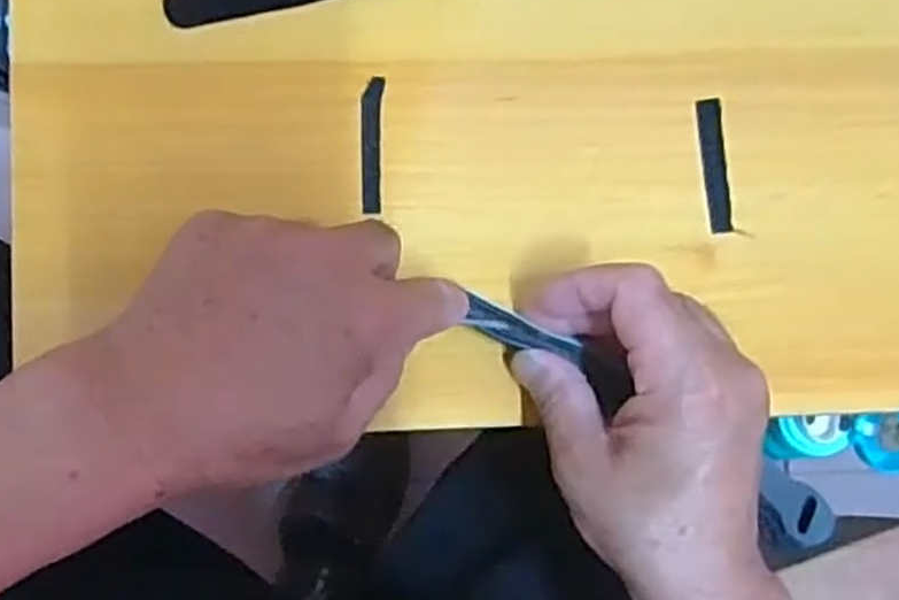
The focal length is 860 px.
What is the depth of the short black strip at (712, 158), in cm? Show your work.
Endpoints: (707, 98), (721, 235)
Actual size: about 6.2 cm
Size in the image = sqrt((721 - 707)^2 + (235 - 98)^2) = 138 px
Distance from the camera = focal length * actual size / size in the image = 860 * 6.2 / 138 = 38.6 cm
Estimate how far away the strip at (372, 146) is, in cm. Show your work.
Endpoints: (373, 77), (369, 217)
Actual size: about 6.2 cm
Size in the image = sqrt((373 - 369)^2 + (217 - 77)^2) = 140 px
Distance from the camera = focal length * actual size / size in the image = 860 * 6.2 / 140 = 38.1 cm
